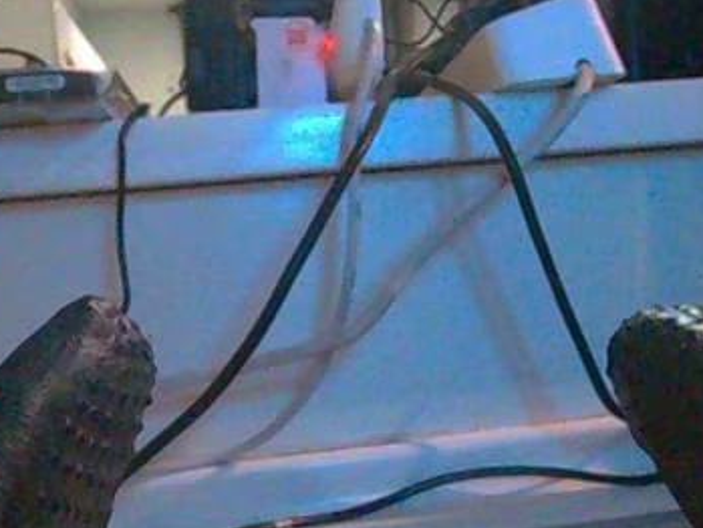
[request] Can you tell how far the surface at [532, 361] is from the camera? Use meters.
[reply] 0.486 m.
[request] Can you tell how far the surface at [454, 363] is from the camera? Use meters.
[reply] 0.480 m.
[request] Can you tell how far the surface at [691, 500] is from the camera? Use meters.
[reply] 0.088 m.
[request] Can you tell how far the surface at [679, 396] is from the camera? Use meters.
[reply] 0.090 m.
